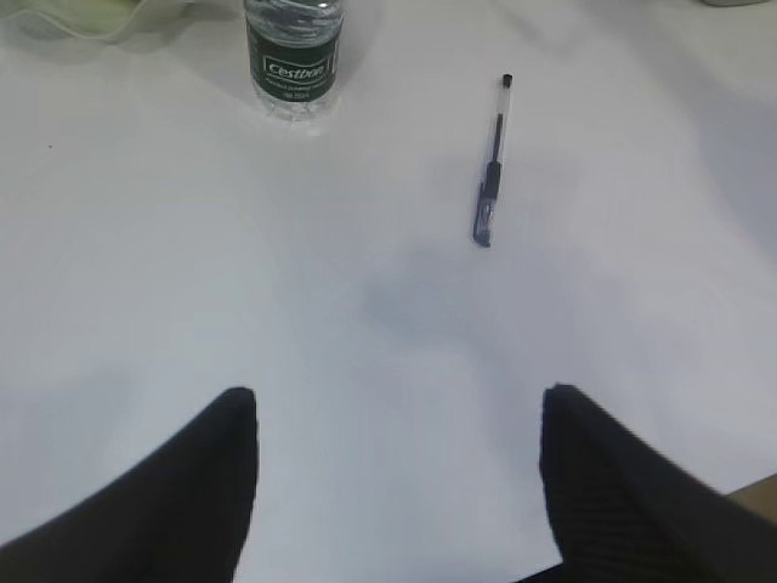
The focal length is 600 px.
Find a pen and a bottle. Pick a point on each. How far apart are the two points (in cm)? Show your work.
Pen: at (489, 187), depth ≈ 42.8 cm
Bottle: at (293, 33), depth ≈ 35.3 cm
Gap across the image ≈ 15.1 cm
Depth gap = 42.8 - 35.3 = 7.5 cm
Distance = √(gap across the image² + depth gap²) = √(15.1² + 7.5²) = 16.9 cm
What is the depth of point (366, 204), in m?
0.42
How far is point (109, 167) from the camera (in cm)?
39.8
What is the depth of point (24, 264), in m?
0.37
